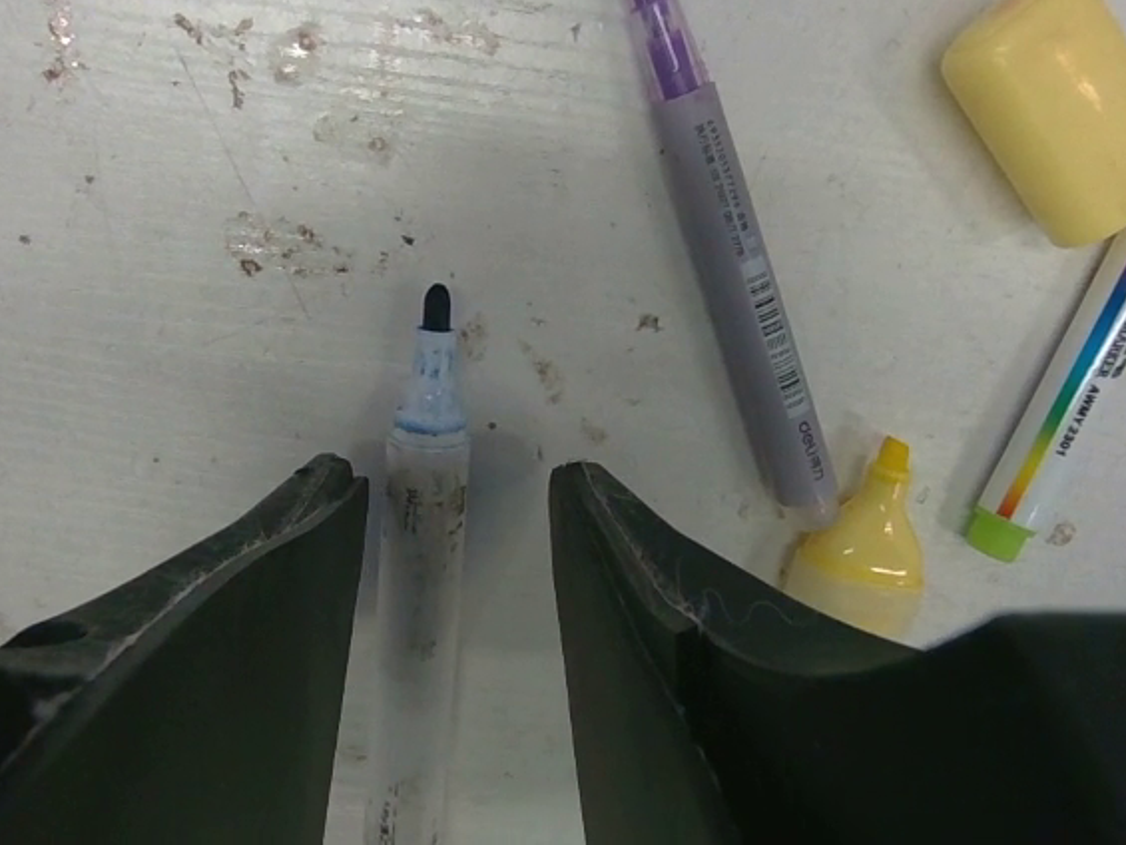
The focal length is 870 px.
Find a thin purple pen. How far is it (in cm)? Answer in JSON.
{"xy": [720, 228], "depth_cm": 14.3}
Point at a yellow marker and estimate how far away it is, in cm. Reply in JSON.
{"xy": [865, 537], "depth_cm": 15.5}
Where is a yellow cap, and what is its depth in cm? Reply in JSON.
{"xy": [1065, 104], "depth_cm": 13.4}
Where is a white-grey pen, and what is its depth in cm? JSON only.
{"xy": [427, 487], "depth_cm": 15.4}
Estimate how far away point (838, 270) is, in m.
0.155
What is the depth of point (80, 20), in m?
0.141
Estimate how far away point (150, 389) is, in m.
0.155
